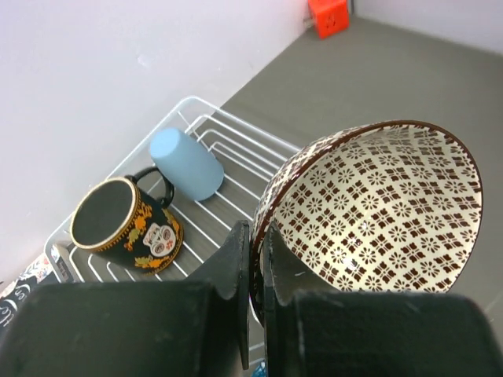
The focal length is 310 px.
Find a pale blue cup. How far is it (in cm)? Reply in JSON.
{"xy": [184, 161], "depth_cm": 42.0}
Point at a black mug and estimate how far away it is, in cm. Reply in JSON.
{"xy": [126, 227], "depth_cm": 36.6}
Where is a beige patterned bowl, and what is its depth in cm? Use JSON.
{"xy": [376, 204], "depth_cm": 17.7}
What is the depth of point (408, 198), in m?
0.167
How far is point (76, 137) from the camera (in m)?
0.475
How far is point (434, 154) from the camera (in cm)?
14.0
